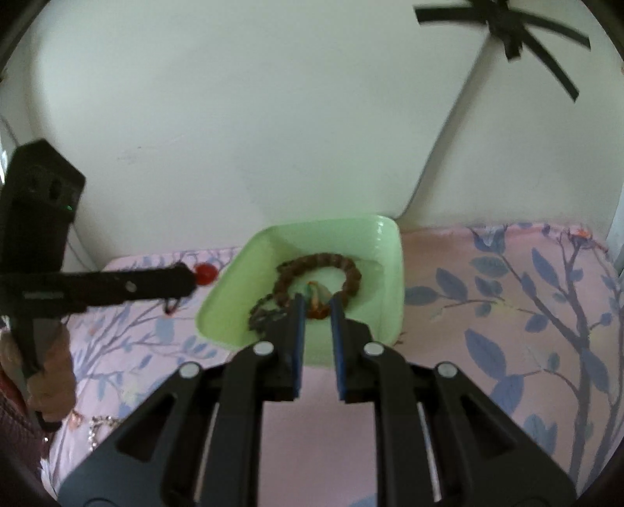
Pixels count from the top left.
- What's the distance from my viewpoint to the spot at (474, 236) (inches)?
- Maybe 9.4 in.
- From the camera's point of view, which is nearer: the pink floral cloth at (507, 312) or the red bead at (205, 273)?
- The red bead, by the look of it.
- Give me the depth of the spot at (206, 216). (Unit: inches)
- Roughly 13.1 in.
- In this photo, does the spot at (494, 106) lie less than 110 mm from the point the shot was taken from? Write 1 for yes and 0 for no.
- 0
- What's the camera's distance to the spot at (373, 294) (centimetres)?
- Depth: 23.1 cm.
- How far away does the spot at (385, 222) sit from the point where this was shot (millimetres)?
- Roughly 245 mm.
